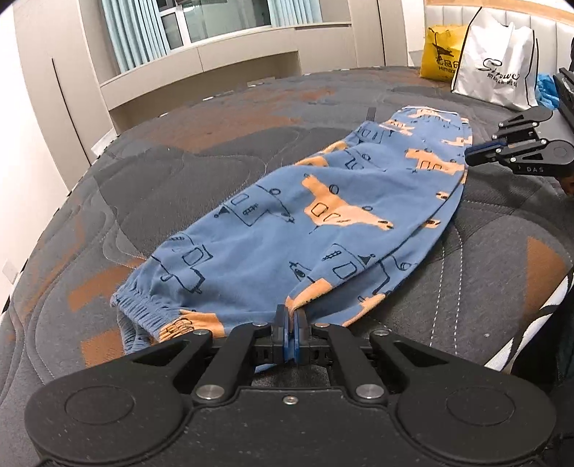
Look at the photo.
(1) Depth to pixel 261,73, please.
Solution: Looks like 1.99 m.
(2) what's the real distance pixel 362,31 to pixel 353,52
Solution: I'd say 0.21 m.
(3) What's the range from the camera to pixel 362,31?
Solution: Approximately 1.60 m.
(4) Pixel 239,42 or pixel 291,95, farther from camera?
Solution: It would be pixel 239,42.
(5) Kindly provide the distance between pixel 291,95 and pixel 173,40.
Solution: Approximately 1.81 m.
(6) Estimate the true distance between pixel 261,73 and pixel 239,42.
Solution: Just about 0.56 m.
